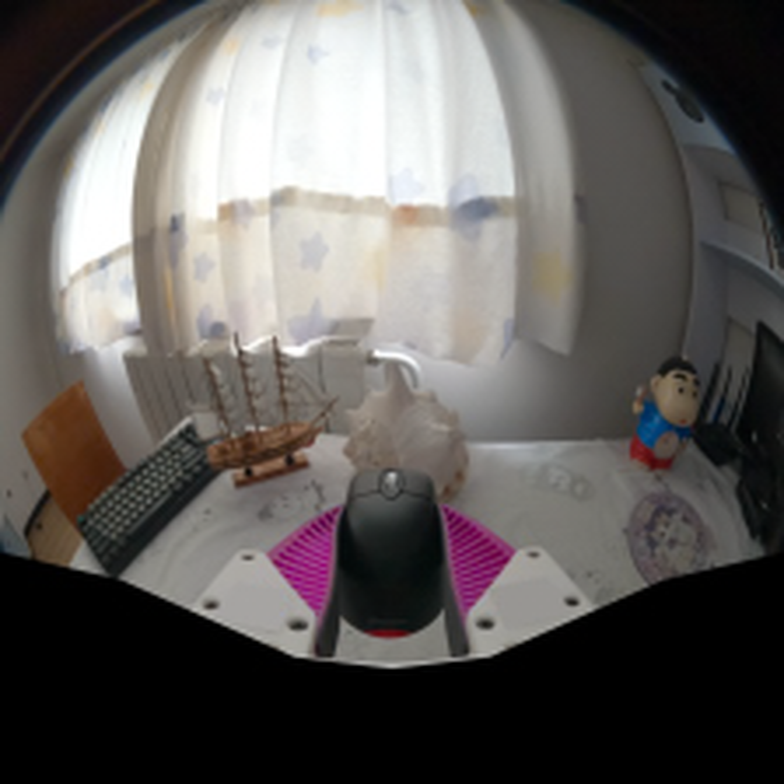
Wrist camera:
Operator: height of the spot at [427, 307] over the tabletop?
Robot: 21 centimetres
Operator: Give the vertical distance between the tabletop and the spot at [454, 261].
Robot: 30 centimetres
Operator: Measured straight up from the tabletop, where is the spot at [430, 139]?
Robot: 56 centimetres
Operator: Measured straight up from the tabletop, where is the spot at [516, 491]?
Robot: 0 centimetres
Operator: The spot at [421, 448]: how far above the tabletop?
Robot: 10 centimetres
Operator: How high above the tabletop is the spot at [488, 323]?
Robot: 20 centimetres
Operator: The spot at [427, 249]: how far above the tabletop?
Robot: 32 centimetres
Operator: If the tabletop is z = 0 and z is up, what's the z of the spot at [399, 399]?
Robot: 14 centimetres
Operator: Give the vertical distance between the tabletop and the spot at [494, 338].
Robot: 17 centimetres
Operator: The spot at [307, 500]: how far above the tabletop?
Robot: 0 centimetres
